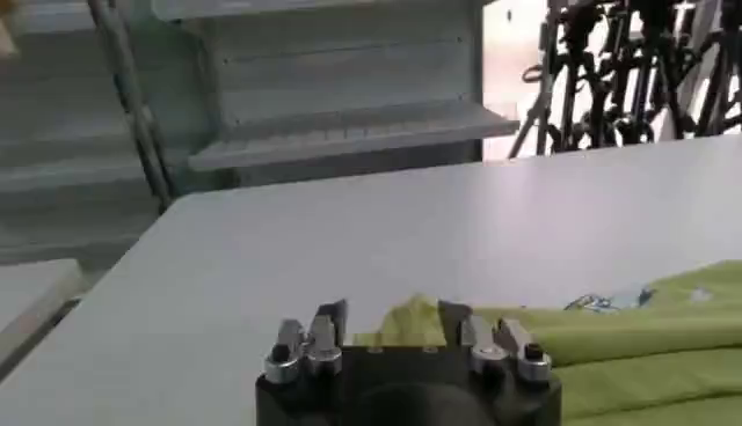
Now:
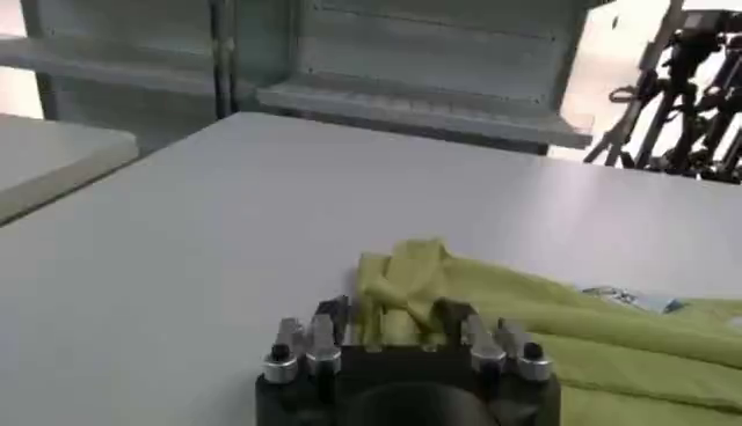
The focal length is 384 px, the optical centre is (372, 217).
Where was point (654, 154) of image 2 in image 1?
[575, 121]
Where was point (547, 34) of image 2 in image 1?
[452, 35]
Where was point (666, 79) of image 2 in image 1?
[565, 53]
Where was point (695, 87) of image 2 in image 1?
[591, 56]
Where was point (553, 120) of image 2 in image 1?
[481, 115]
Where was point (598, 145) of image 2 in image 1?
[526, 124]
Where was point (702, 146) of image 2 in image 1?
[611, 104]
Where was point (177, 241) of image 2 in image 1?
[159, 376]
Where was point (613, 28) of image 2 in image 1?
[509, 20]
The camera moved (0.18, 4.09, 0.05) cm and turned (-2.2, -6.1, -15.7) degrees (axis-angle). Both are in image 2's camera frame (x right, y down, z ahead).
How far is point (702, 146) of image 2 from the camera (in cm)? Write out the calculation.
Match in image 1: (611, 104)
Lens distortion: small
Corrected for the turn = (611, 104) rotated by (2.2, 6.1, 15.7) degrees = (701, 160)
Shift in y = 160 - 146 = 14 px
Pixels from centre = 160 - 217 = -57 px
Depth = (focal length * move down - pixels from centre * move ahead) / shift = (384 * 4.09 - (-57) * 0.05) / 14 = (1570.56 - (-2.85)) / 14 = 1573.41 / 14 = 112.4 cm
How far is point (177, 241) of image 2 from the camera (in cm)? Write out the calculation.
Match in image 1: (159, 376)
Lens distortion: small
Corrected for the turn = (159, 376) rotated by (2.2, 6.1, 15.7) degrees = (181, 297)
Shift in y = 297 - 241 = 56 px
Pixels from centre = 297 - 217 = 80 px
Depth = (focal length * move down - pixels from centre * move ahead) / shift = (384 * 4.09 - 80 * 0.05) / 56 = (1570.56 - 4) / 56 = 1566.56 / 56 = 28.0 cm
